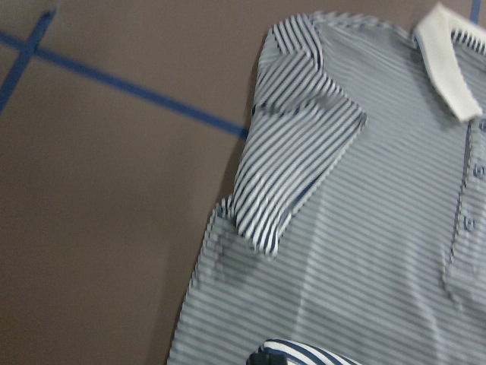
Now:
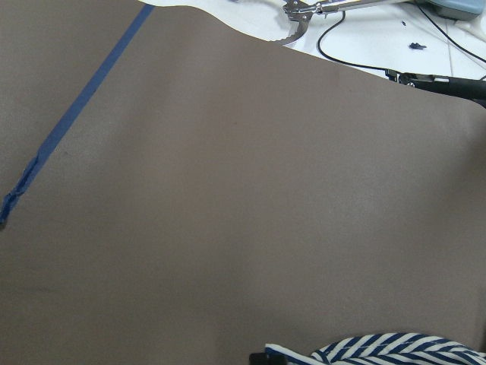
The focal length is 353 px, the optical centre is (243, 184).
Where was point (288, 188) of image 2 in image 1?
out of view
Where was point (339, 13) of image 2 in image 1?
out of view
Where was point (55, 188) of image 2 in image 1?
out of view
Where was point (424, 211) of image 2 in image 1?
out of view
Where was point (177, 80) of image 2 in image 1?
out of view
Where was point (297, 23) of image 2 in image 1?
out of view
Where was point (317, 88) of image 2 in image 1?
out of view
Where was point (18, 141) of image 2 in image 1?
out of view
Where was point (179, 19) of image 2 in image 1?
out of view
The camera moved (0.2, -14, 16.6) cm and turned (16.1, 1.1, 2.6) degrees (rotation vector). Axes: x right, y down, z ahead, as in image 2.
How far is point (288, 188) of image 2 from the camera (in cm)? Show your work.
In image 1: out of view, so can't triangulate
Depth ≈ 27.3 cm
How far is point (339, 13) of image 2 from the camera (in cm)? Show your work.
In image 1: out of view, so can't triangulate
Depth ≈ 59.6 cm
